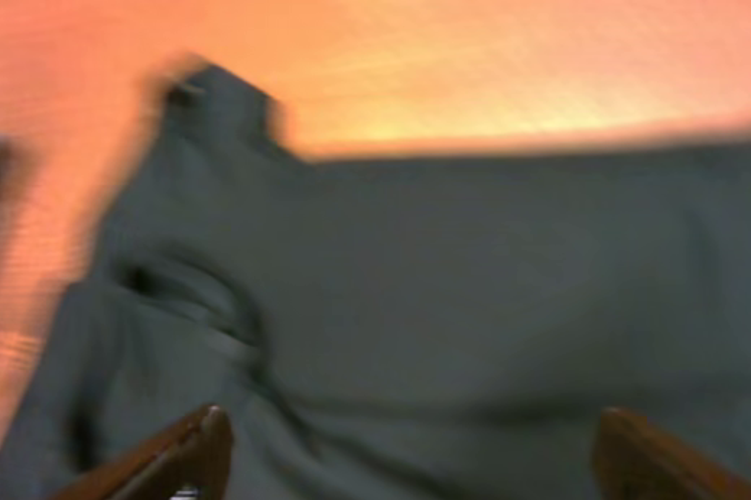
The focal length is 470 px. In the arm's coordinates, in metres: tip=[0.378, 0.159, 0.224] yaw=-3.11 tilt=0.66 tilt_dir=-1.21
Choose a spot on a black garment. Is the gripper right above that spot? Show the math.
Black garment: pixel (413, 308)
Spot straight below the gripper: (494, 373)
Gap right in the picture ≈ -0.058 m
Gap up in the picture ≈ 0.045 m
Picture right, in the arm's axes = (cos(yaw), sin(yaw)) = (cos(-3.11), sin(-3.11)) = (-1.000, -0.032)
Picture up, in the arm's axes = (-sin(yaw), cos(yaw)) = (0.032, -1.000)
Move = gap right × picture right + gap up × picture up = -0.058 × (-1.000, -0.032) + 0.045 × (0.032, -1.000) = (0.059, -0.043) m
Target = tip + move = (0.378, 0.159) + (0.059, -0.043) = (0.437, 0.116) m
Distance to move = √(0.059² + (-0.043)²) = 0.073 m
Lined up (within 0.02 m)? 0.073 ≥ 0.02, so no
